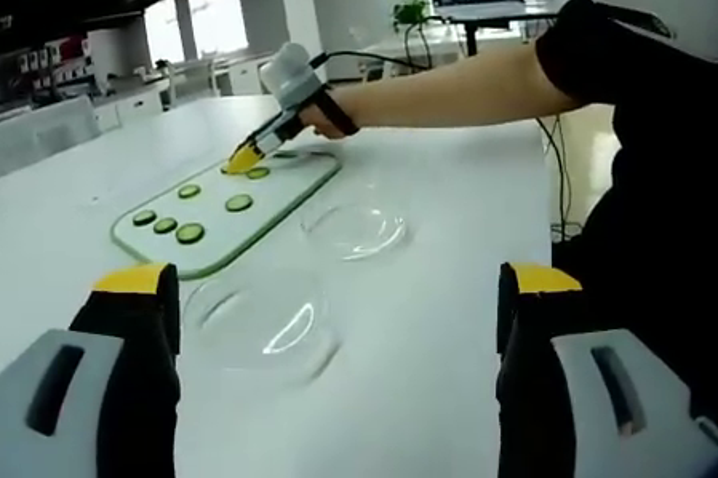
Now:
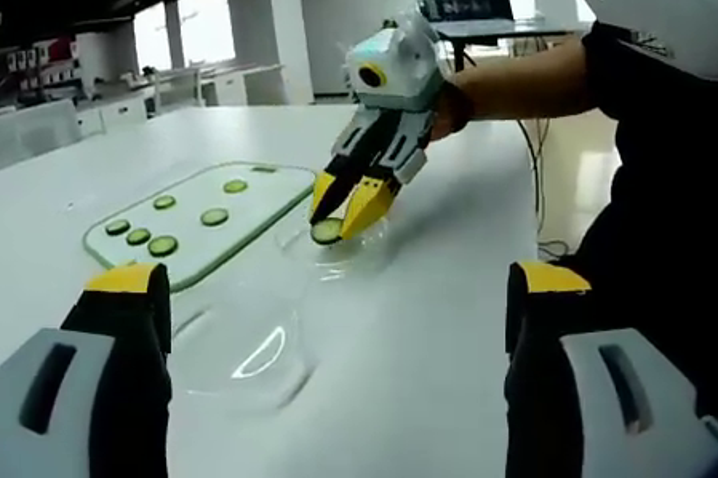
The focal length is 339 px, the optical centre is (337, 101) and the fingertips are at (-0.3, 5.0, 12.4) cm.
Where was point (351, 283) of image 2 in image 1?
[374, 261]
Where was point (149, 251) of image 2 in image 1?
[177, 239]
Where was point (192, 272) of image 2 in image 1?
[220, 256]
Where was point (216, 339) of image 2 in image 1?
[247, 318]
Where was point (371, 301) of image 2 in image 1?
[394, 277]
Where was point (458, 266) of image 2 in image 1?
[475, 243]
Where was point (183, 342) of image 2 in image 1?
[215, 323]
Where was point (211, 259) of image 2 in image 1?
[238, 243]
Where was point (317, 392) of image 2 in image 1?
[344, 366]
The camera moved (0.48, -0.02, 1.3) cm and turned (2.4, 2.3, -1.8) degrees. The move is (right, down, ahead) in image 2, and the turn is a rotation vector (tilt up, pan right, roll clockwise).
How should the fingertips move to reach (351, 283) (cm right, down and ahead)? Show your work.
In image 1: (374, 261)
Lens distortion: too large to triangulate
Depth ≈ 23.5 cm
Right of the camera ≈ 1.1 cm
Down from the camera ≈ 14.1 cm
From the fingertips = (right, down, depth) − fingertips = (1.1, 14.1, 23.5) − (-0.3, 5.0, 12.4) = (1.4, 9.1, 11.1) cm
Would the fingertips close on that exact spot? no
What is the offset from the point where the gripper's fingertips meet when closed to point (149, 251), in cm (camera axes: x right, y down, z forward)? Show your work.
In image 1: (177, 239)
Lens distortion: too large to triangulate
Depth ≈ 27.3 cm
Right of the camera ≈ -18.5 cm
Down from the camera ≈ 14.8 cm
From the fingertips = (right, down, depth) − fingertips = (-18.5, 14.8, 27.3) − (-0.3, 5.0, 12.4) = (-18.2, 9.8, 14.9) cm
Would the fingertips close on that exact spot? no
